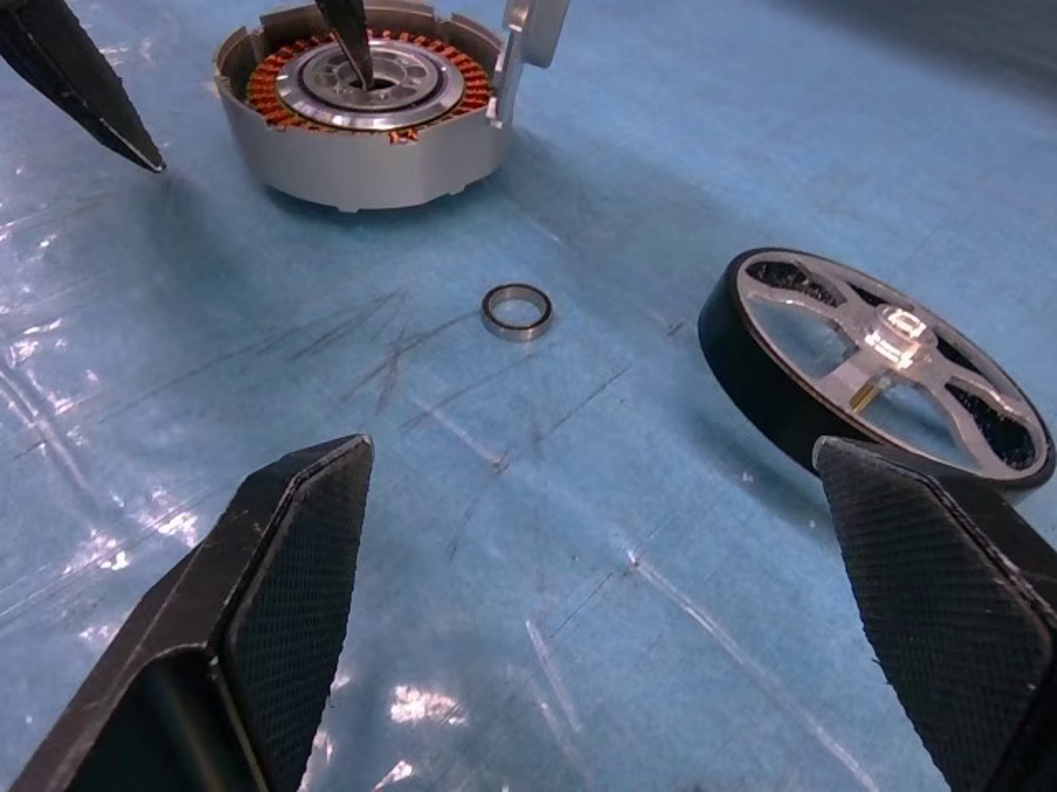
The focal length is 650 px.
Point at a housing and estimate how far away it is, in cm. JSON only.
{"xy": [355, 157], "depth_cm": 18.6}
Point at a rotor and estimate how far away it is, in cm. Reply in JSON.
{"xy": [892, 337], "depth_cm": 16.3}
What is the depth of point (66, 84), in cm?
17.8
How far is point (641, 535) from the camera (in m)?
0.150
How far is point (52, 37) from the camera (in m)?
0.175
